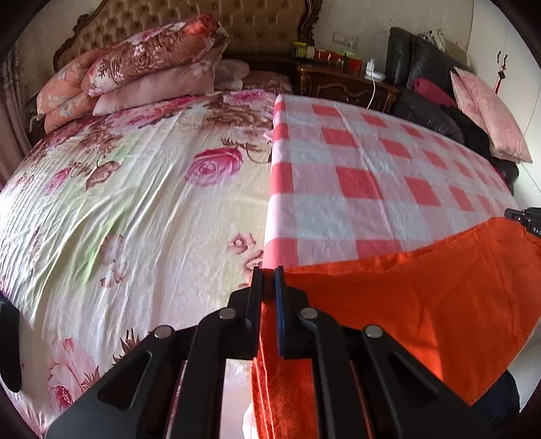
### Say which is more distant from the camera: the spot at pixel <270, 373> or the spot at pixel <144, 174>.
The spot at pixel <144, 174>.

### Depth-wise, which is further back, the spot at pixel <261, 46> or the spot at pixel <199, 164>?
The spot at pixel <261, 46>.

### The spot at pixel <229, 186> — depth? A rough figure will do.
40 cm.

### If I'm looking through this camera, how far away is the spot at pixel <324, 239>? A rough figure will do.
19 cm.

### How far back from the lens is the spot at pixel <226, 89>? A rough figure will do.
77 cm.

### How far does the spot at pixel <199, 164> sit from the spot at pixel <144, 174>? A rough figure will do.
13 cm.

